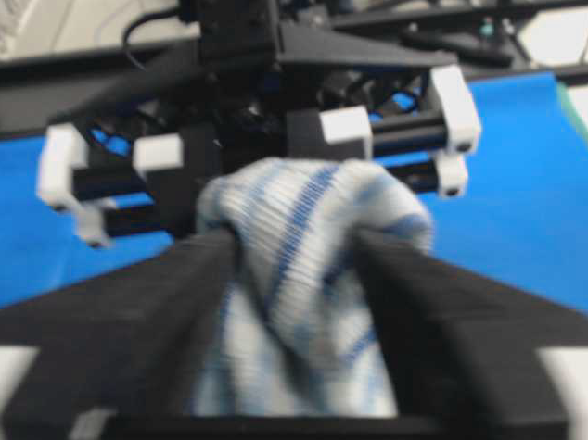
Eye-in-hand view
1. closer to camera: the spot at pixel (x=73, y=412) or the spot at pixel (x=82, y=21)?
the spot at pixel (x=73, y=412)
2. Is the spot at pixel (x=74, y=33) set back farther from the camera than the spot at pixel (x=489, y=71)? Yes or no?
yes
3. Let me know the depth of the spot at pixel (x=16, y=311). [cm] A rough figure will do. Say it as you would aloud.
ten centimetres
